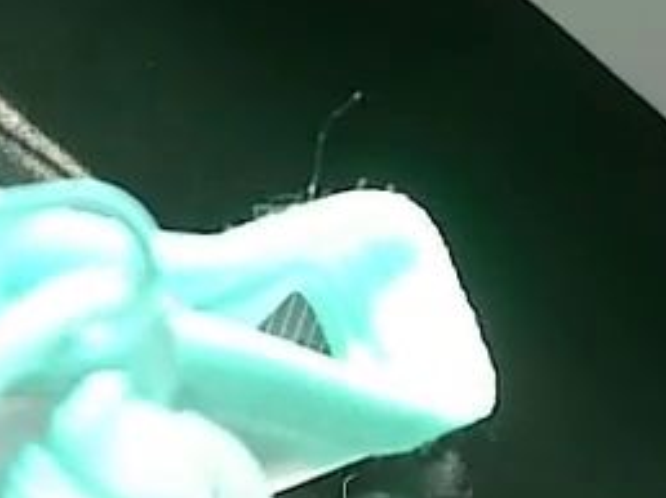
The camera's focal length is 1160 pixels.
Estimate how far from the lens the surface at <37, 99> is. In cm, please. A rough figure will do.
34 cm.
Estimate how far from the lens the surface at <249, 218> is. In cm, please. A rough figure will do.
35 cm.
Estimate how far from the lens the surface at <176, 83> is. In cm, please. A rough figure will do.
36 cm.
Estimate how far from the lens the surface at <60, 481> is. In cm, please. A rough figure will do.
9 cm.
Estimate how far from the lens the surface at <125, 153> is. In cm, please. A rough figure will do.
34 cm.
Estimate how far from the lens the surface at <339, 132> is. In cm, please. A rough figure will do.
38 cm.
